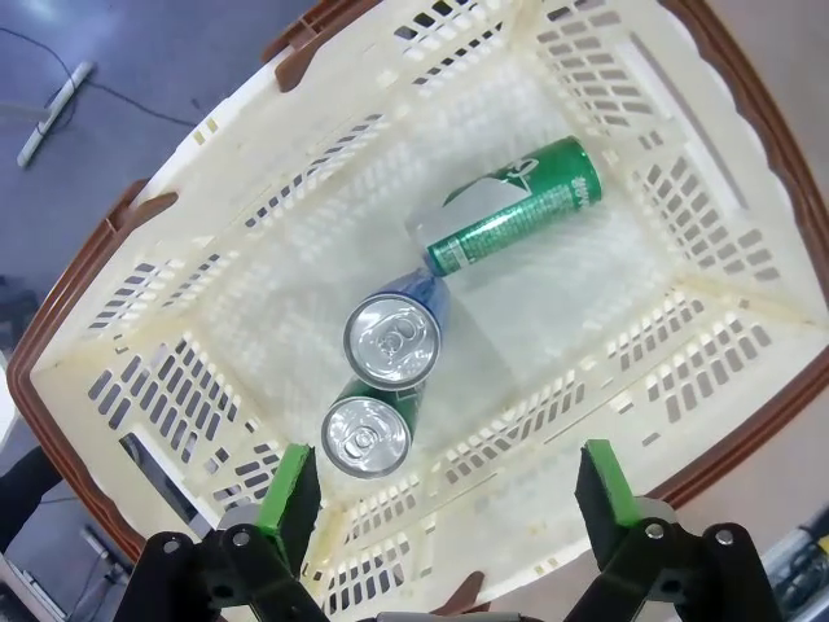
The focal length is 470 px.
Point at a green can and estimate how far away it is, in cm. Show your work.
Position in the image: (516, 206)
Edges: (490, 175), (520, 237)
Size in pixels = √((520 - 490)² + (237 - 175)²) = 69 px
Real size ≈ 4.7 cm
Distance = focal length × real size / size in pixels = 470 × 4.7 / 69 = 32.0 cm
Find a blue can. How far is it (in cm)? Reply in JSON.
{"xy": [394, 337], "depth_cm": 24.0}
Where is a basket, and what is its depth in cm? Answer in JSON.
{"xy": [724, 428], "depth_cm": 17.6}
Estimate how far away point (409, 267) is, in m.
0.365
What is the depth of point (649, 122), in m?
0.226
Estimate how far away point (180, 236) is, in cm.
23.7
